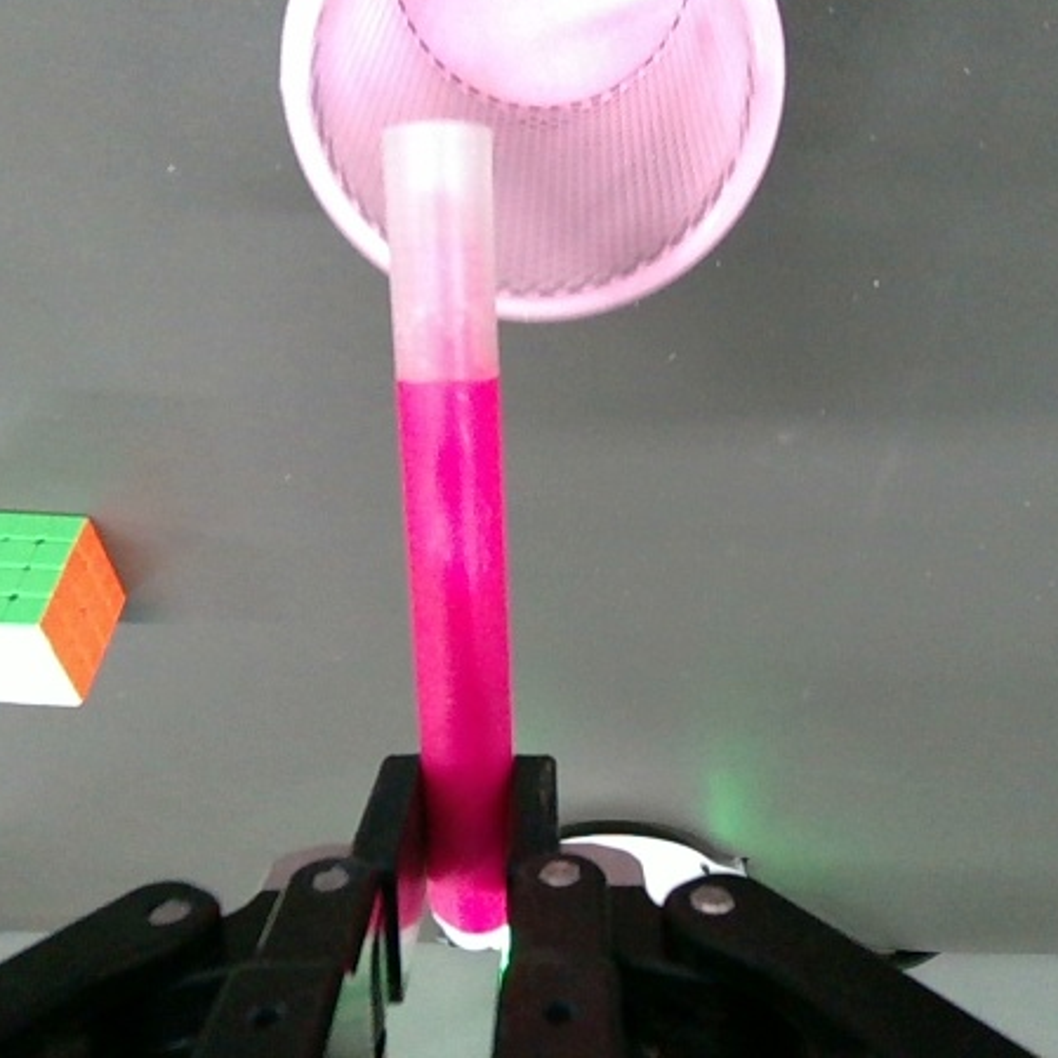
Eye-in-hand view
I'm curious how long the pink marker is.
approx. 5.0 in
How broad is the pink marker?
approx. 0.6 in
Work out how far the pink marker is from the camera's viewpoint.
approx. 4.9 in
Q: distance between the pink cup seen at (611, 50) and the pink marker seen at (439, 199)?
approx. 5.8 in
